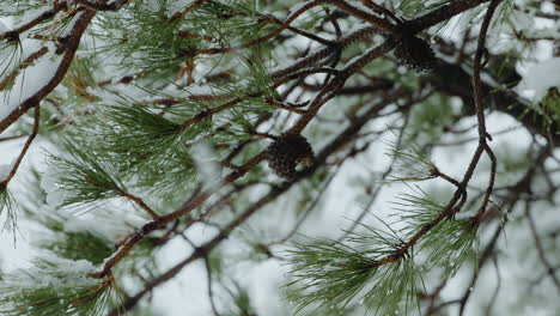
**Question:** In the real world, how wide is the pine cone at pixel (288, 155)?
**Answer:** Something like 5 centimeters.

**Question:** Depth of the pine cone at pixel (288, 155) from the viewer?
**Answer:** Somewhere near 86 centimeters.

